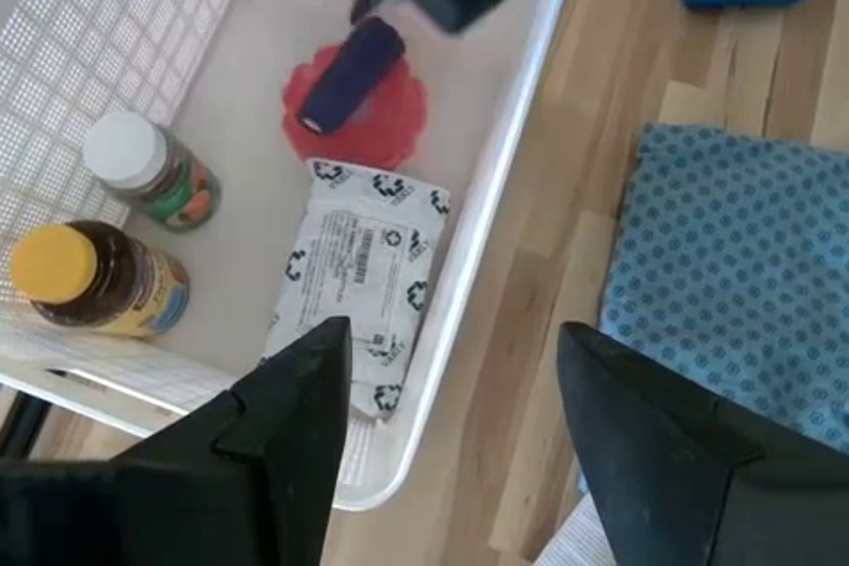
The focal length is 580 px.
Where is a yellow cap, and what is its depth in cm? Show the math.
Location: (52, 264)
Opposite edges: (52, 225), (52, 303)
Span in the image = 303 − 225 = 78 px
Actual span ≈ 4.8 cm
Depth = focal length × actual span ÷ span in the image = 580 × 4.8 ÷ 78 = 35.7 cm
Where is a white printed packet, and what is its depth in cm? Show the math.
Location: (360, 283)
Opposite edges: (286, 272), (424, 307)
Span in the image = √((424 − 286)² + (307 − 272)²) = 142 px
Actual span ≈ 10.6 cm
Depth = focal length × actual span ÷ span in the image = 580 × 10.6 ÷ 142 = 43.3 cm
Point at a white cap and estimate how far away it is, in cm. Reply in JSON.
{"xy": [152, 173], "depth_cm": 38.8}
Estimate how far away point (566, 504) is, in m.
0.437
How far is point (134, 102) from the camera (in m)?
0.442
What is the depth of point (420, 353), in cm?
42.7
